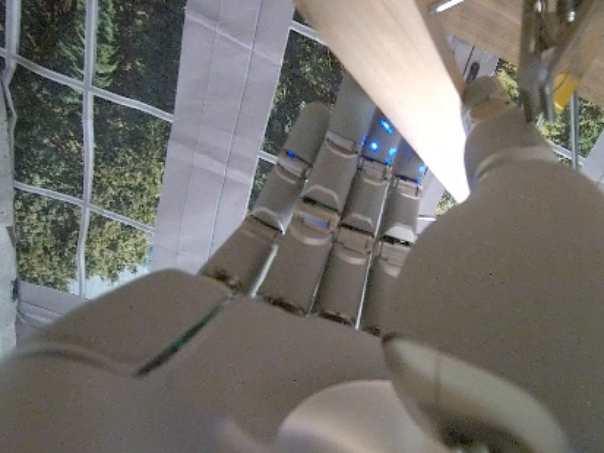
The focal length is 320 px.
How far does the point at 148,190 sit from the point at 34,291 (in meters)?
0.35

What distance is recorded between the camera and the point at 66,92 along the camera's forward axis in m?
0.64

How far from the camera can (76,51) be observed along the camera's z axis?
0.61m

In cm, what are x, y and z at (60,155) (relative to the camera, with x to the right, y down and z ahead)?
(-40.8, -11.2, 68.3)

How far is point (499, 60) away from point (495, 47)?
5.2 cm

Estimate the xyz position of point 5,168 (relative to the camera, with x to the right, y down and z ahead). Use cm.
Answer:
(-52.6, -9.5, 73.6)

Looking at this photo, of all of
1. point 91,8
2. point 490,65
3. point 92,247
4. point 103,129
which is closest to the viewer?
point 490,65

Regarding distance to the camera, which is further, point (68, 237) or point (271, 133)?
point (68, 237)

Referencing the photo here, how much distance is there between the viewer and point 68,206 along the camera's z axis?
2.357ft

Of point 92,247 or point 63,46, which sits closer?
point 63,46

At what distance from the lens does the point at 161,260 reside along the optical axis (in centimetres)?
72.2

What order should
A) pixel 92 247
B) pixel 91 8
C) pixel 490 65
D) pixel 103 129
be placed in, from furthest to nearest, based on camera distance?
pixel 92 247
pixel 103 129
pixel 91 8
pixel 490 65

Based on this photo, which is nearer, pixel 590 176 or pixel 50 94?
pixel 590 176

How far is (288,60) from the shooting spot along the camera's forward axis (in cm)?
56.4

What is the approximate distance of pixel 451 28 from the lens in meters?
0.47

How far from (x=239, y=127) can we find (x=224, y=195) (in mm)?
118

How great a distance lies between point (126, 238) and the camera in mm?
719

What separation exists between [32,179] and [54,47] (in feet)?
0.73

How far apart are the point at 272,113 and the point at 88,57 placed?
289 mm

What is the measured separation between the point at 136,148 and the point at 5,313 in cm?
49.1

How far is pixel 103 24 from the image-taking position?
0.59m

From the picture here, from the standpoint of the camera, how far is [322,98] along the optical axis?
0.57m

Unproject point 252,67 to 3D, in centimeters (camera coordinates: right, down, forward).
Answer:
(-7.4, -24.1, 57.9)
